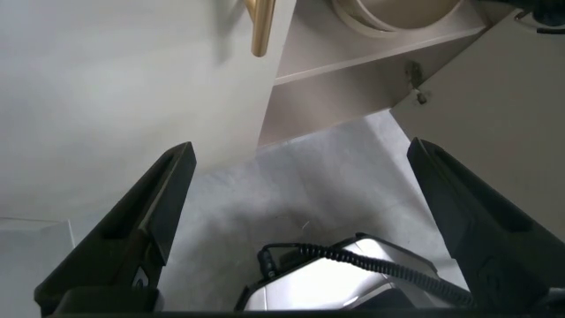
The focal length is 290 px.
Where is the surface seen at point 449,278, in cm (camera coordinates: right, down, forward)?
(44.7, 30.7, 74.4)

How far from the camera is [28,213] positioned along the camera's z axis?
40.4cm

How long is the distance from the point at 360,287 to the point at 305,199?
10.72 inches

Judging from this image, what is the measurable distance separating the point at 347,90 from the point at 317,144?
6.34 inches

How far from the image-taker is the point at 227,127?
398 millimetres

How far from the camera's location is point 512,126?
0.464 meters

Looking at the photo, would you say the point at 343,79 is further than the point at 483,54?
Yes

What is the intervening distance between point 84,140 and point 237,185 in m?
0.432

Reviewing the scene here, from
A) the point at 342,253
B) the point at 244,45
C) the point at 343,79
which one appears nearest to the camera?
the point at 244,45

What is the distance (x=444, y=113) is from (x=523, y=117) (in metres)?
0.139

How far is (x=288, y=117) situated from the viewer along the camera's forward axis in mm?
630

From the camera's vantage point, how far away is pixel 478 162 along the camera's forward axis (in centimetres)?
54.4

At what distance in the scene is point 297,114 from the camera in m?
0.636

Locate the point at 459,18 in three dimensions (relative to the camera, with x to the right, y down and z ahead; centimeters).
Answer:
(27.7, -22.0, 43.5)

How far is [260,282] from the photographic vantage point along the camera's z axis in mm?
484

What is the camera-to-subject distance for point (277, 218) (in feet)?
2.293

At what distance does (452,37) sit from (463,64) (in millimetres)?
80

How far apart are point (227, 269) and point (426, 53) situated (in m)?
0.621

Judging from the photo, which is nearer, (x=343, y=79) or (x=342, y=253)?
(x=342, y=253)

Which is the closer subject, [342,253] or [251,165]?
[342,253]

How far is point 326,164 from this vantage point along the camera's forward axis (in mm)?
752

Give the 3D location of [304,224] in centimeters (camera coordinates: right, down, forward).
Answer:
(5.9, 15.4, 70.7)

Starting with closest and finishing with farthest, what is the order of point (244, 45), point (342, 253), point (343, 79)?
point (244, 45) < point (342, 253) < point (343, 79)
